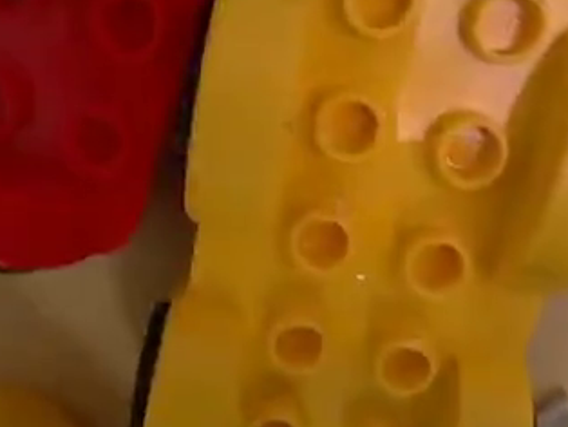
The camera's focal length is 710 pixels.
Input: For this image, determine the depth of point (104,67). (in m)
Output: 0.094
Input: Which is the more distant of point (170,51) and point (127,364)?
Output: point (127,364)
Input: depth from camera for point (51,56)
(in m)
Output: 0.092
